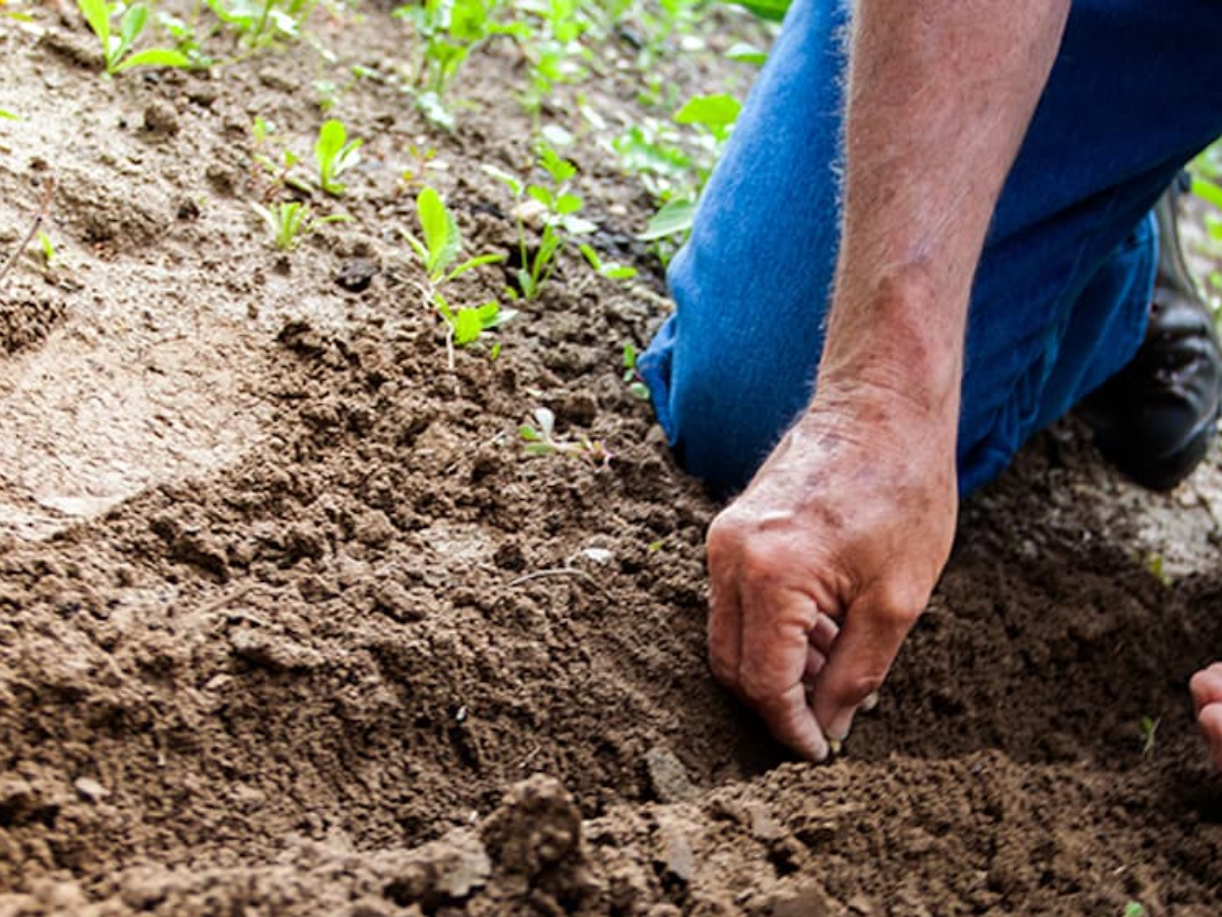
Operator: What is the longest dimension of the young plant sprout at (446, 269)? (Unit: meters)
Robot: 0.078 meters.
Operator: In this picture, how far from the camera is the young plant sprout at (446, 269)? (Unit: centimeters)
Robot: Close to 105.0 centimeters.
